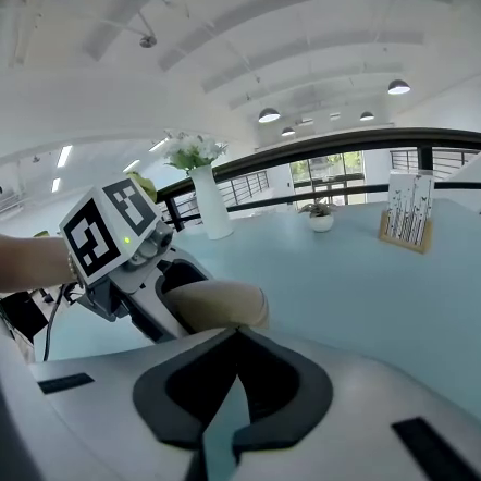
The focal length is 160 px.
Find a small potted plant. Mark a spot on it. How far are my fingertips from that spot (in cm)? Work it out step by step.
Where the fingertips would meet: pixel (229, 321), depth: about 10.7 cm
Small potted plant: pixel (320, 212), depth: about 37.0 cm
Ahead = object depth - fingertip depth = 37.0 - 10.7 = 26.3 cm
Right of the fingertips: about 20.2 cm
Down from the fingertips: about -12.9 cm
Distance = sqrt(ahead^2 + right^2 + down^2) = sqrt(26.3^2 + 20.2^2 + (-12.9)^2) = 35.6 cm
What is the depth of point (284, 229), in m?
0.48
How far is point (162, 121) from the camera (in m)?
2.79
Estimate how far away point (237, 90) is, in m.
3.69
